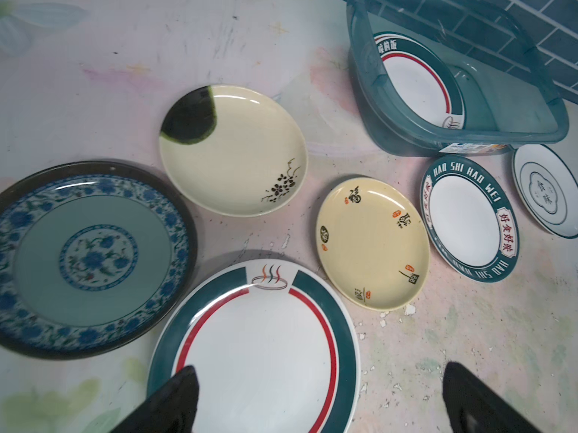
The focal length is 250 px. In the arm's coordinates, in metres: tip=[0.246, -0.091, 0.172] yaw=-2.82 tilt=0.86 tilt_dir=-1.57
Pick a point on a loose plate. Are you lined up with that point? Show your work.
Loose plate: pixel (262, 342)
Spot straight below the gripper: (262, 339)
Offset right in the image ~ 0.001 m
Offset up in the image ~ -0.003 m
Image right, in the arm's axes = (cos(yaw), sin(yaw)) = (cos(-2.82), sin(-2.82)) = (-0.949, -0.316)
Image up, in the arm's axes = (-sin(yaw), cos(yaw)) = (0.316, -0.949)
Move = offset right * image right + offset up * image up = 0.001 * (-0.949, -0.316) + (-0.003) * (0.316, -0.949) = (-0.002, 0.003) m
Goal = tip + move = (0.246, -0.091) + (-0.002, 0.003) = (0.244, -0.088) m
Length of the move = sqrt((-0.002)**2 + 0.003**2) = 0.004 m
Lined up (within 0.02 m)? 0.004 < 0.02, so yes
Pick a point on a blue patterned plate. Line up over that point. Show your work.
Blue patterned plate: pixel (83, 256)
Spot straight below the gripper: (262, 339)
Offset right in the image ~ -0.152 m
Offset up in the image ~ 0.063 m
Image right, in the arm's axes = (cos(yaw), sin(yaw)) = (cos(-2.82), sin(-2.82)) = (-0.949, -0.316)
Image up, in the arm's axes = (-sin(yaw), cos(yaw)) = (0.316, -0.949)
Move = offset right * image right + offset up * image up = -0.152 * (-0.949, -0.316) + 0.063 * (0.316, -0.949) = (0.164, -0.012) m
Goal = tip + move = (0.246, -0.091) + (0.164, -0.012) = (0.410, -0.103) m
Length of the move = sqrt(0.164**2 + (-0.012)**2) = 0.164 m
Lined up before moving (within 0.02 m)? 0.164 >= 0.02, so no
